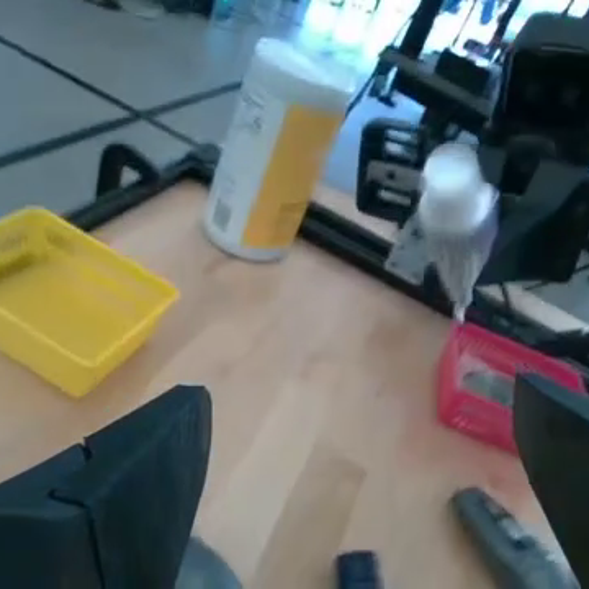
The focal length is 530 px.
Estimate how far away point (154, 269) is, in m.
0.54
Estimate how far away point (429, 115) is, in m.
1.09
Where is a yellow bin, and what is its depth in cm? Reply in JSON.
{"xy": [35, 285], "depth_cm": 45.3}
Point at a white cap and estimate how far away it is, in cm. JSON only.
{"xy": [457, 203], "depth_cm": 16.4}
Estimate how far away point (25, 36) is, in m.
2.96
